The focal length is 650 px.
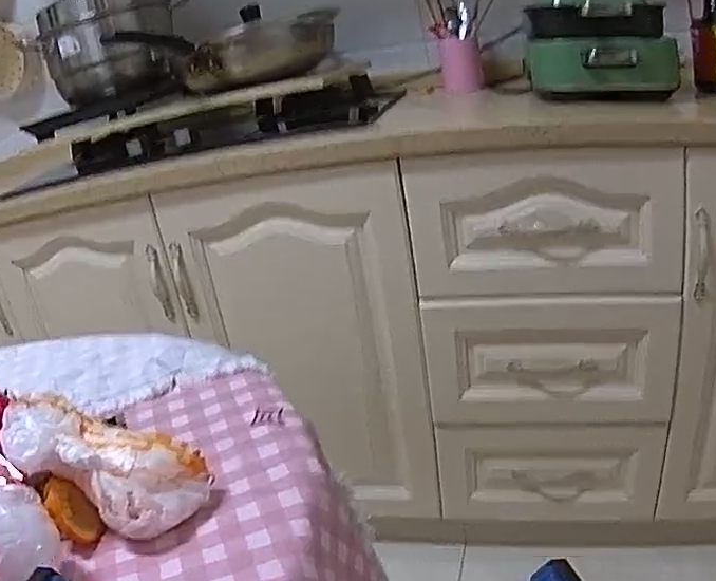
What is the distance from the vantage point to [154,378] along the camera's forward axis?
494 mm

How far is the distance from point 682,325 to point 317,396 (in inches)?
24.16

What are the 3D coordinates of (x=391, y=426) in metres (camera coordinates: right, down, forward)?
(0.058, 0.230, 1.099)

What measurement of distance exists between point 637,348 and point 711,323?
0.411 ft

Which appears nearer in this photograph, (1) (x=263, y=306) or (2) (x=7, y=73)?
(1) (x=263, y=306)

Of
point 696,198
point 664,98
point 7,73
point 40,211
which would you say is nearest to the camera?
point 696,198

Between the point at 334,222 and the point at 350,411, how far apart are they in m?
0.34

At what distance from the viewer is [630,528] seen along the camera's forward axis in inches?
42.54

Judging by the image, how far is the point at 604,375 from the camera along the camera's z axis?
96.6 cm

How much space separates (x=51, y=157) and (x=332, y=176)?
3.414 ft

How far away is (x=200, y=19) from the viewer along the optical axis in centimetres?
142.1

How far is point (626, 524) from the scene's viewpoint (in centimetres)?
108.0

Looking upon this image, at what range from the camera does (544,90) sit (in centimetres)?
97.7

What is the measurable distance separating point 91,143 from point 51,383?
33.99 inches

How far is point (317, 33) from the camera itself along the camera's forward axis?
112.8cm

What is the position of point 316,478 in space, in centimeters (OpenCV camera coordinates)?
(-2.3, 10.6, 36.1)

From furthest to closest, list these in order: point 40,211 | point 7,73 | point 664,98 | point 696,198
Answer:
point 7,73, point 40,211, point 664,98, point 696,198

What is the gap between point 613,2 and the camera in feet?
2.77

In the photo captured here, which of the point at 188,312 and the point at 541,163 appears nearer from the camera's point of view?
the point at 541,163

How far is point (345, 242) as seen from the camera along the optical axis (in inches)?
38.43

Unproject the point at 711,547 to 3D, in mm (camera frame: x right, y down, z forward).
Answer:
(697, 463, 1057)

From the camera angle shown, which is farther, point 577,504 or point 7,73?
point 7,73

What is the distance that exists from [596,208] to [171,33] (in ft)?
3.25
